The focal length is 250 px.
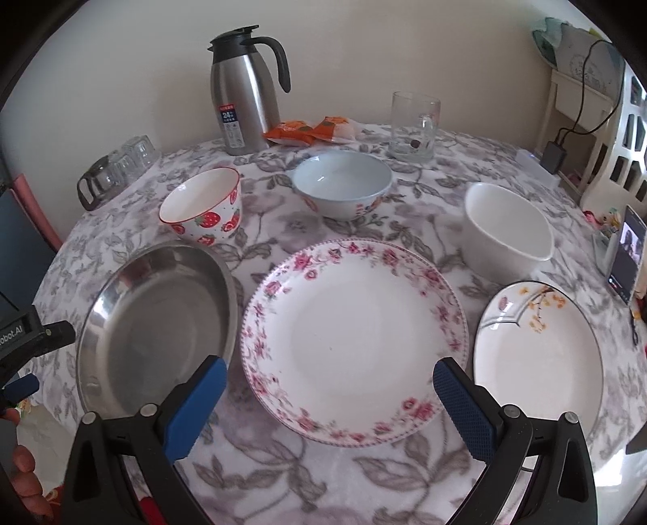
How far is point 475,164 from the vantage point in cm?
36.2

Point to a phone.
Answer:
[628, 259]

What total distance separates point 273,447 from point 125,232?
42.4 centimetres

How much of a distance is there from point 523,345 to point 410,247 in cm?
16.0

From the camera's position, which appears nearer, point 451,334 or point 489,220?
point 451,334

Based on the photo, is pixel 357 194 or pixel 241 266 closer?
pixel 241 266

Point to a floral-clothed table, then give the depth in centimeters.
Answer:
[307, 477], 14.1 centimeters

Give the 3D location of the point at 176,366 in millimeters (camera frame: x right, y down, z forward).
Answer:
(-146, 78, 197)

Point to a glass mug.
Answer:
(413, 126)

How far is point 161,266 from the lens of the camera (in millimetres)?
256

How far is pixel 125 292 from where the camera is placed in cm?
24.2

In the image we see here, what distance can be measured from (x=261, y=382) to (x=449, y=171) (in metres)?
0.398

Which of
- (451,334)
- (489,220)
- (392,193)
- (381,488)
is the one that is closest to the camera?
(381,488)

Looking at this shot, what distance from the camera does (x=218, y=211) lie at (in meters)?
0.241

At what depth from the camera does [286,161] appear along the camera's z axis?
37.0 centimetres

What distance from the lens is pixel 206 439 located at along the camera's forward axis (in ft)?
0.520

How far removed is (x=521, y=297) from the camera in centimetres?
19.1

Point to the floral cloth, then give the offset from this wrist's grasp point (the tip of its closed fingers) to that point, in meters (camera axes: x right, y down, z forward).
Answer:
[283,456], offset (-0.034, 0.093, 0.022)

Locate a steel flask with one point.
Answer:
(248, 99)

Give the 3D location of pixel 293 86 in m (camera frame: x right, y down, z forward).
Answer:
(-0.080, -0.456, 0.431)

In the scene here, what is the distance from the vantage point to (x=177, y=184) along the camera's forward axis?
0.399 m

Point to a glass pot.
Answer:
[98, 183]

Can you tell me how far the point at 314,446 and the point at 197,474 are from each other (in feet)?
0.350
